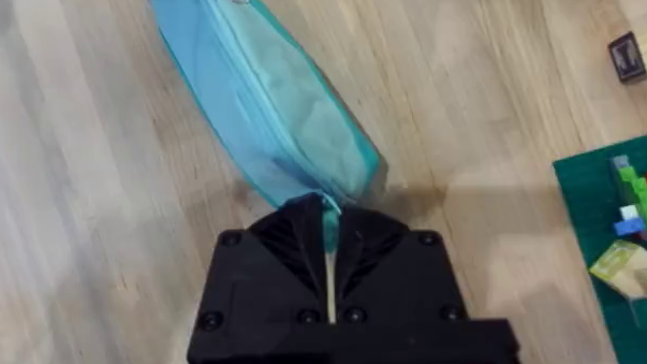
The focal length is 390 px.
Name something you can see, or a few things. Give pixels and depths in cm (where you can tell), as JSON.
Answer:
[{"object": "bag", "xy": [268, 98]}, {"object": "small block", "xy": [633, 56], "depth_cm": 25.1}]

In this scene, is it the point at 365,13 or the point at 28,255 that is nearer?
the point at 365,13

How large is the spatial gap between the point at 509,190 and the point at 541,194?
2.2 cm

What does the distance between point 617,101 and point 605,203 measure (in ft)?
0.237

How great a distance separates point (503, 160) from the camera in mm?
287

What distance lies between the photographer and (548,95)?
0.281 meters

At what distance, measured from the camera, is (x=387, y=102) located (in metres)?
0.301

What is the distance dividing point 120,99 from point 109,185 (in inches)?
2.96

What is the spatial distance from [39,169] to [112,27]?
144 mm

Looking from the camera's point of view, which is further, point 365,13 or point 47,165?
point 47,165

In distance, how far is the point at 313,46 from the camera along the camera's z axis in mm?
311

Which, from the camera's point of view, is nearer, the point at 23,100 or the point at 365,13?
the point at 365,13

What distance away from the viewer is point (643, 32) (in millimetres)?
245

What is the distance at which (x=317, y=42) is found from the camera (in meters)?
0.310

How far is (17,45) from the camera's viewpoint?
0.358 m

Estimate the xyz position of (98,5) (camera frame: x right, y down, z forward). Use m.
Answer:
(-0.197, -0.155, 0.343)

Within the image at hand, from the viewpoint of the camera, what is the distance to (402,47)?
299 mm

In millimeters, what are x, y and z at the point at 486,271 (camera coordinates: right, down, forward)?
(120, 66, 289)
